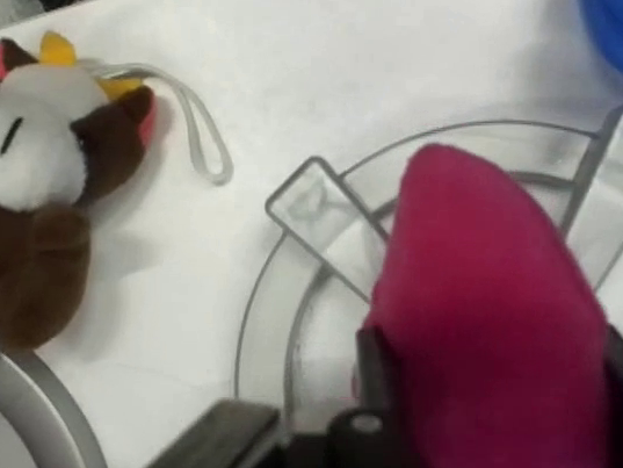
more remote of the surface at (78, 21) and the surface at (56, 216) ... the surface at (78, 21)
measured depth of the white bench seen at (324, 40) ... 8.8 inches
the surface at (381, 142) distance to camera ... 8.7 inches
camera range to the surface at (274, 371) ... 8.3 inches
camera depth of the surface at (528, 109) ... 8.5 inches
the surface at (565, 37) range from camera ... 8.5 inches
